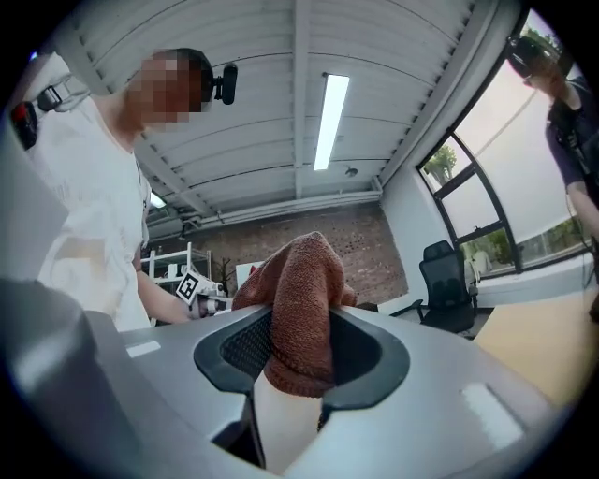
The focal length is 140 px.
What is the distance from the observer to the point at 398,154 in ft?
6.728

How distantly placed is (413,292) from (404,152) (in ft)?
8.849

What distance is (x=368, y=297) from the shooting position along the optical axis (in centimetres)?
242.5

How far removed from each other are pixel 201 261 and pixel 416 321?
406.5cm

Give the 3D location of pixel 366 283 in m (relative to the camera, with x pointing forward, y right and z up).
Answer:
(2.506, 1.247, -0.935)

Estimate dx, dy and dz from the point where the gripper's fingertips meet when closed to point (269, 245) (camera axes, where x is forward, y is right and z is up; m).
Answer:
(2.605, -0.631, -0.143)

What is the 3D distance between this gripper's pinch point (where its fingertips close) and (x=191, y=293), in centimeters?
29.3

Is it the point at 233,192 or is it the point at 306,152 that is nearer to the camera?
the point at 306,152

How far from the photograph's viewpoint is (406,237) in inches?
96.58

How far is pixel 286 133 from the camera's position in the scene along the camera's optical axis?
160.0 cm

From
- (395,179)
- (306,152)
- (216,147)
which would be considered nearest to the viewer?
(216,147)

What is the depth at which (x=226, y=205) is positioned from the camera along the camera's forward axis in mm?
2795

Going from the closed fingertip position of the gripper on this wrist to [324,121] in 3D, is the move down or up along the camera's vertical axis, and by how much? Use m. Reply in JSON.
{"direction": "up", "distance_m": 1.184}

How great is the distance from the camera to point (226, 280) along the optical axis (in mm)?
2201

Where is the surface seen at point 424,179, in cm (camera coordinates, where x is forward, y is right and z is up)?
(196.2, 220.5, 101.5)

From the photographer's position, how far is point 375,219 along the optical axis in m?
2.953

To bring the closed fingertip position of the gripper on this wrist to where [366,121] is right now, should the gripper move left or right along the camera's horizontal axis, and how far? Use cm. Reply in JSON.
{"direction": "right", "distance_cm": 89.3}

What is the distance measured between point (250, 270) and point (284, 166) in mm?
1698

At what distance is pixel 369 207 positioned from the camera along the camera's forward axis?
120.21 inches

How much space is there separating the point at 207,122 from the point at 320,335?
80.71 inches

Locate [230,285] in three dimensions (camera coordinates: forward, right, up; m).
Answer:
(2.415, -1.338, -0.950)

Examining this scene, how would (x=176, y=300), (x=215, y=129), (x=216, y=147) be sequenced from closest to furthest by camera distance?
1. (x=176, y=300)
2. (x=215, y=129)
3. (x=216, y=147)

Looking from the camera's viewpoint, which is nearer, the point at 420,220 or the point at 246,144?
the point at 246,144

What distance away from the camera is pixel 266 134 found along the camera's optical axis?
154.8 cm

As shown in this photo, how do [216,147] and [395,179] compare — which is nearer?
[216,147]

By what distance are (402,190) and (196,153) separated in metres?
3.519

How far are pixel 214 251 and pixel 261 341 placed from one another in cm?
313.5
